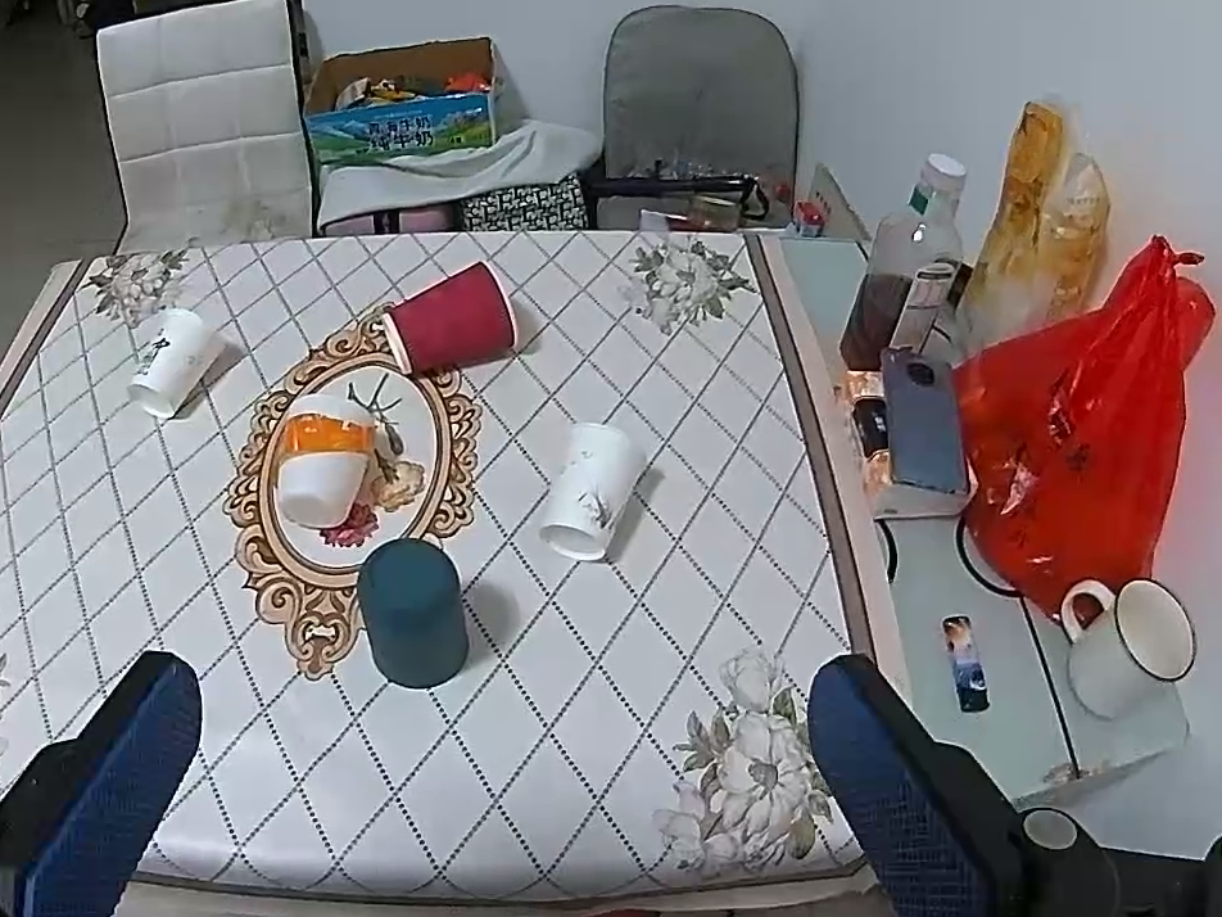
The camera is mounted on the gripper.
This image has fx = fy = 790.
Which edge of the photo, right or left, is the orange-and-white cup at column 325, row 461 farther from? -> Right.
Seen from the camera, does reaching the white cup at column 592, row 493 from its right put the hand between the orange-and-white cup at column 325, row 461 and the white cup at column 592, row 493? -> No.
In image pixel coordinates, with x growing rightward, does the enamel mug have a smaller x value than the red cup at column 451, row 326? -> No.
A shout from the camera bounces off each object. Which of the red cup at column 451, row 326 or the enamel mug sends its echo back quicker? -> The enamel mug.
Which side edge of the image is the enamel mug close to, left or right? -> Right.
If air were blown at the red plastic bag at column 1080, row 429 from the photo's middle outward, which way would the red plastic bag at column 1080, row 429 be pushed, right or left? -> Right.
